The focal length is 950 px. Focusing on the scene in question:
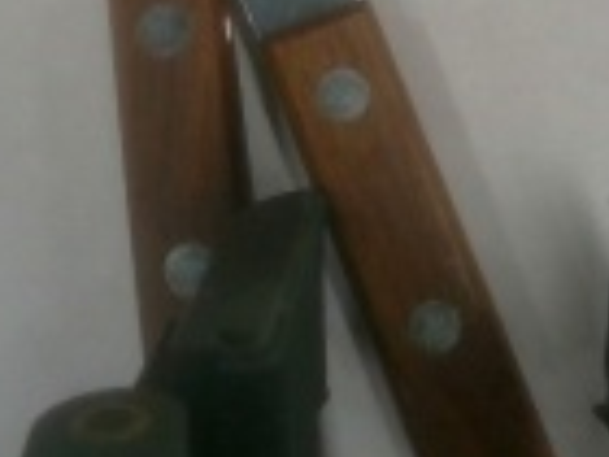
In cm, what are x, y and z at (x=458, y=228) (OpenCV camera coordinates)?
(1.8, 0.0, 11.0)

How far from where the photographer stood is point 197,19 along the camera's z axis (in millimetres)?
110

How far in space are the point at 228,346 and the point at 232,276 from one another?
0.034 ft

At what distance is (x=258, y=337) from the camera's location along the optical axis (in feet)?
0.24

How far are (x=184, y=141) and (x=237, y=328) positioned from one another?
0.04 meters

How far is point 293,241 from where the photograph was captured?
0.279ft

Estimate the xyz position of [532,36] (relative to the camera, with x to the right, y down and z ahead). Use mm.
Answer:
(28, -23, 113)

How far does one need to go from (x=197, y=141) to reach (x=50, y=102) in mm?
26

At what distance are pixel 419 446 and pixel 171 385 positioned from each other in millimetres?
47

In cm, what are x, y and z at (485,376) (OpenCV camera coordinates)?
(2.1, 1.7, 10.9)

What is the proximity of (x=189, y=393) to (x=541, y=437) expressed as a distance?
5.2 centimetres

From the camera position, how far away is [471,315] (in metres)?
0.11

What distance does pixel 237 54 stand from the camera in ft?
0.37

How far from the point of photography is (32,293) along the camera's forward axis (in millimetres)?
120

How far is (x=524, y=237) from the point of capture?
4.51 inches

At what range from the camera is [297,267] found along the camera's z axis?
8.2 cm

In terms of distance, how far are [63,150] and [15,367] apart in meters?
0.03

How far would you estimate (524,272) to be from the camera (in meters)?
0.12
